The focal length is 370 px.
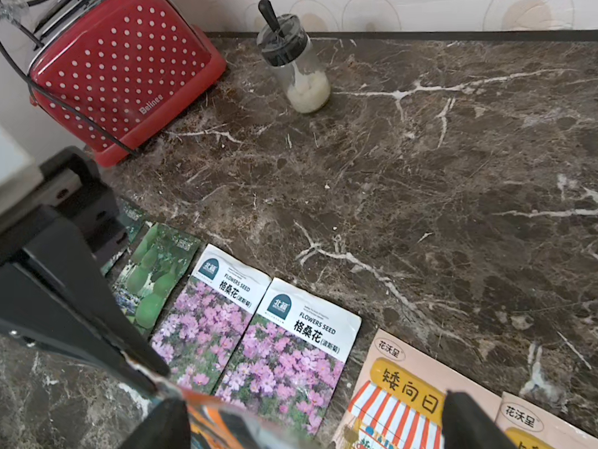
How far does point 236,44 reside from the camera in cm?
69.5

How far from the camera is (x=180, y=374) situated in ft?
1.417

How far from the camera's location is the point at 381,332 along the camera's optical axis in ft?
1.176

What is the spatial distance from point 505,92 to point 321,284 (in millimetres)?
294

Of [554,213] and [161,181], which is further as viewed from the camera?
[161,181]

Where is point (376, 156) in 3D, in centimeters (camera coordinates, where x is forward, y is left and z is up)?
(45.0, -9.6, 7.8)

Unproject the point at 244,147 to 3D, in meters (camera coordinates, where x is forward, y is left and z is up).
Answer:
(0.559, 0.081, 0.109)

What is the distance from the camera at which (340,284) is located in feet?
1.309

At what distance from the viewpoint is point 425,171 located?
41.2cm

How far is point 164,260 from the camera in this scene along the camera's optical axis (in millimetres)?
521

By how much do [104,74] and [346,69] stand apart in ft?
1.199

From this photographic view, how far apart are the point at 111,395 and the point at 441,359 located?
38.3 cm

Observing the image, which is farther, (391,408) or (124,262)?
(124,262)

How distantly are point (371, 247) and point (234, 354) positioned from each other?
183mm

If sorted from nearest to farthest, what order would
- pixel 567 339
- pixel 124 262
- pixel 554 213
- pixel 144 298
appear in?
pixel 567 339
pixel 554 213
pixel 144 298
pixel 124 262

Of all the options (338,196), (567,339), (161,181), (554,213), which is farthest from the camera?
(161,181)

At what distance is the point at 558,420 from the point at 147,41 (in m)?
0.646

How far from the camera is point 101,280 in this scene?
170 millimetres

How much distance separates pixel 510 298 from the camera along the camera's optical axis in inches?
12.75

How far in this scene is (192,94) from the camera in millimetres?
643

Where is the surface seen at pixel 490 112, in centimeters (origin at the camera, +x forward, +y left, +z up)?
(40.8, -21.9, 11.9)

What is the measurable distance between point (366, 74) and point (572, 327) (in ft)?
1.238

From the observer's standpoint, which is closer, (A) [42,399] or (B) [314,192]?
(B) [314,192]
